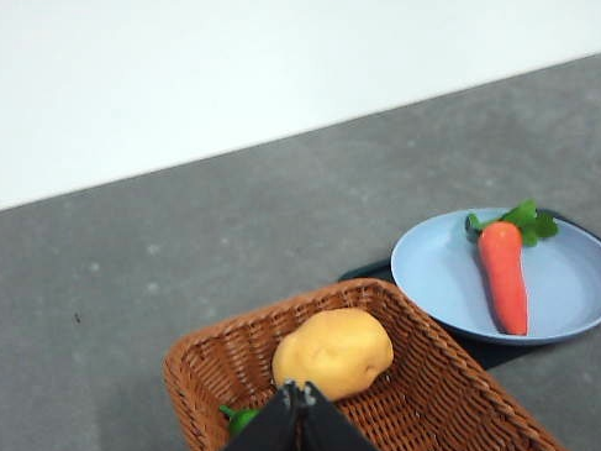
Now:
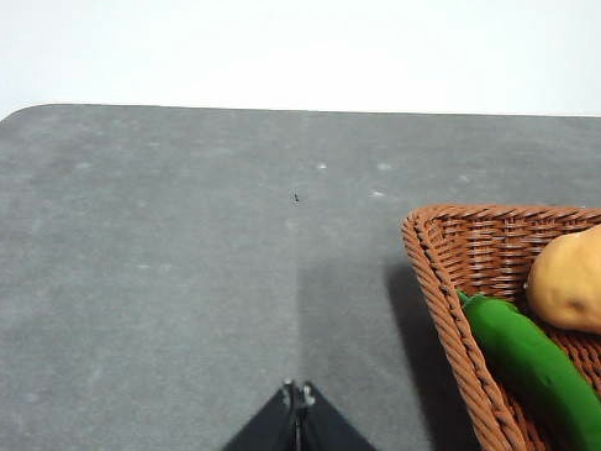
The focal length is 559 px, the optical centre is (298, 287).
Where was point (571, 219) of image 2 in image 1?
[295, 309]
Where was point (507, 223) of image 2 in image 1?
[249, 329]
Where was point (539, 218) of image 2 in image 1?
[271, 317]
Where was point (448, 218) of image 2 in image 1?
[201, 344]
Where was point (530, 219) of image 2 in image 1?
[264, 321]
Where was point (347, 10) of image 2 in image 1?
[70, 98]
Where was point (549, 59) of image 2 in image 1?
[271, 92]
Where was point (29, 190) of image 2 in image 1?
out of view
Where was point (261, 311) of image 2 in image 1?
out of view
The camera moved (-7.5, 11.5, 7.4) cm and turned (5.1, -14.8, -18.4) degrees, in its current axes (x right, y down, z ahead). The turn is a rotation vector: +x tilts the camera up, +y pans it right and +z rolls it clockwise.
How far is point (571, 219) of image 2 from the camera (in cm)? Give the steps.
Match in image 1: (295, 309)
Lens distortion: small
Corrected for the turn = (295, 309) rotated by (-5.1, 14.8, 18.4) degrees = (425, 382)
Disparity in y = 382 − 219 = 163 px
Pixels from centre = 382 − 287 = 95 px
Depth = (focal length × move down − pixels from centre × move ahead) ÷ disparity = (559 × 11.5 − 95 × 7.4) ÷ 163 = (6428.5 − 703) ÷ 163 = 5725.5 ÷ 163 = 35.1 cm
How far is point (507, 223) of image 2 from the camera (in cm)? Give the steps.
Match in image 1: (249, 329)
Lens distortion: small
Corrected for the turn = (249, 329) rotated by (-5.1, 14.8, 18.4) degrees = (373, 385)
Disparity in y = 385 − 223 = 162 px
Pixels from centre = 385 − 287 = 98 px
Depth = (focal length × move down − pixels from centre × move ahead) ÷ disparity = (559 × 11.5 − 98 × 7.4) ÷ 162 = (6428.5 − 725.2) ÷ 162 = 5703.3 ÷ 162 = 35.2 cm
